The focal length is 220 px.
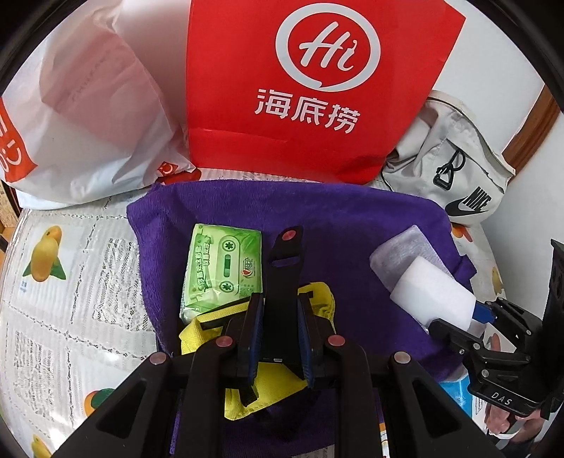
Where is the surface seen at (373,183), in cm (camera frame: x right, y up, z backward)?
(14.1, 9.1, -29.0)

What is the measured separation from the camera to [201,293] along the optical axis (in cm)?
13.0

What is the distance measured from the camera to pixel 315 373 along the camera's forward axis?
62 mm

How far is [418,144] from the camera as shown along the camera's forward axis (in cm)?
22.0

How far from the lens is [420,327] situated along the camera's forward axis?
179 millimetres

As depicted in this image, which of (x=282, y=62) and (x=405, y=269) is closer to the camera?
(x=282, y=62)

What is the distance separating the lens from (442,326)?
5.08 inches

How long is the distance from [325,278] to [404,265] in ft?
0.309

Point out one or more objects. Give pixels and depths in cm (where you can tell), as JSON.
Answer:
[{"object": "white Miniso bag", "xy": [81, 116]}, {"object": "red Haidilao bag", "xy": [317, 88], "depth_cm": 14.7}, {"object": "green tissue pack", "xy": [222, 271], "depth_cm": 14.0}, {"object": "purple towel", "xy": [335, 218], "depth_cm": 22.0}]

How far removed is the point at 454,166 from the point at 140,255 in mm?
371

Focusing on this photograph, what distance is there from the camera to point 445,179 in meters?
0.225

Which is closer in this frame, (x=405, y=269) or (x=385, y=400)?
(x=385, y=400)

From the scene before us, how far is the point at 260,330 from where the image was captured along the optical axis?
9.4 centimetres

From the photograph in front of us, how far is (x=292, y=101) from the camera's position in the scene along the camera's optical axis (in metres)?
0.160

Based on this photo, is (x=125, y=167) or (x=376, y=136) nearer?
(x=125, y=167)

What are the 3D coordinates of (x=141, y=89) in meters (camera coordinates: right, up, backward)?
(-0.118, 0.134, -0.122)

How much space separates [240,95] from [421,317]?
251mm
